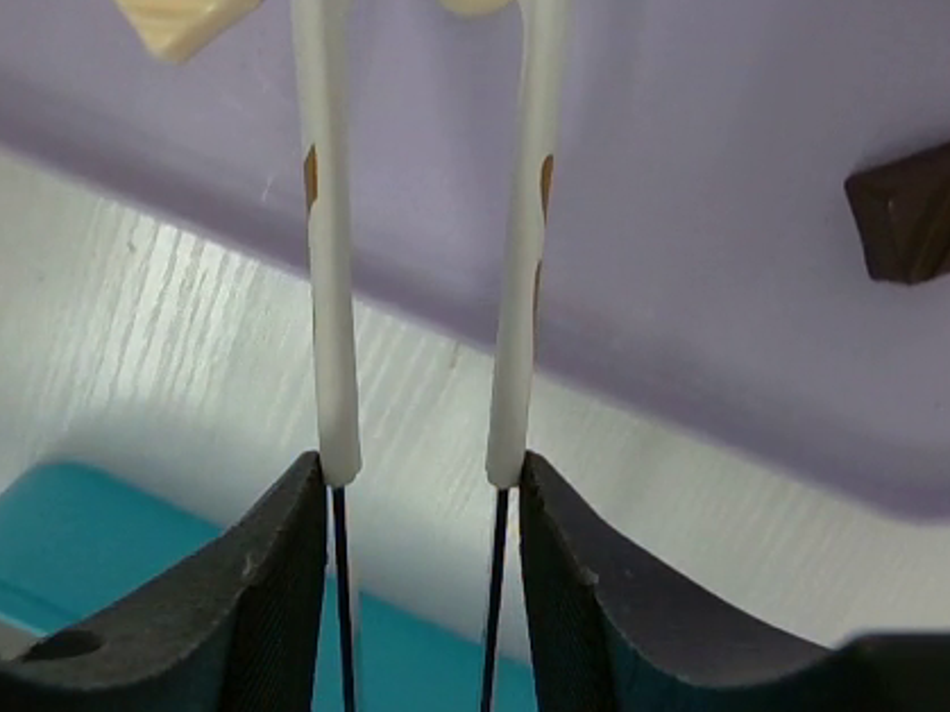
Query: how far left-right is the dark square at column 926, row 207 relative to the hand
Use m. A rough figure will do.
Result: Right: 0.11 metres
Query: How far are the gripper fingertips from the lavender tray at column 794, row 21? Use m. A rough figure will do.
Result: Around 0.13 metres
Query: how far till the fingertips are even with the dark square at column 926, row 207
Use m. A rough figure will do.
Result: Around 0.06 metres
